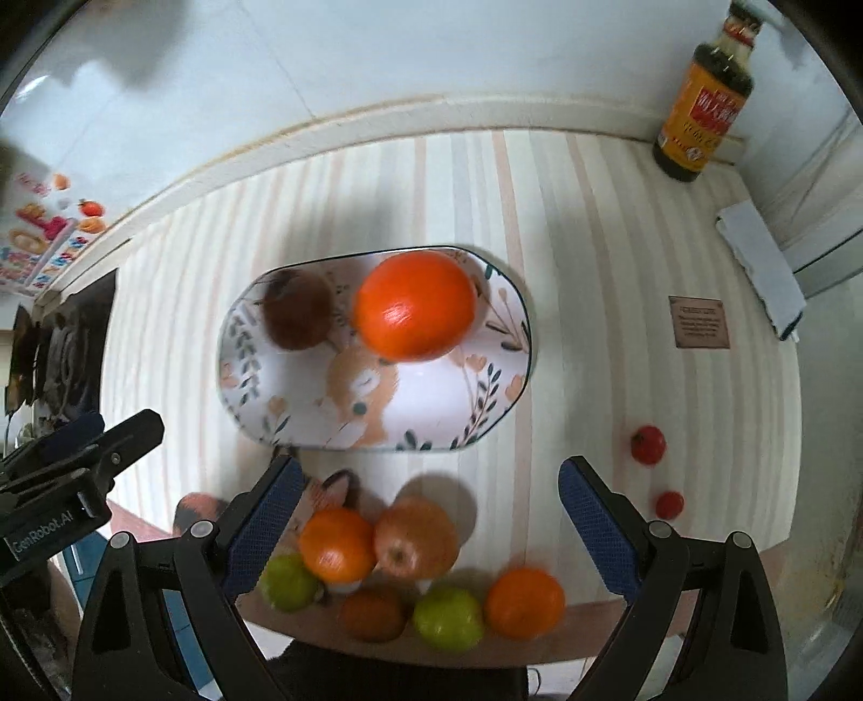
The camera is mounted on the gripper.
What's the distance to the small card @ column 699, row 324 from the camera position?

23.5 cm.

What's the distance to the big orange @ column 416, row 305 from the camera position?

19.8 cm.

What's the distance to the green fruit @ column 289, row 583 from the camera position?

22.2 cm.

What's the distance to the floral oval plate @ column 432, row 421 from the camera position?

25.1 cm.

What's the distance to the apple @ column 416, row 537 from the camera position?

19.9 cm.

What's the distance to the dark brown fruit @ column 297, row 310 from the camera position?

22.8 cm.

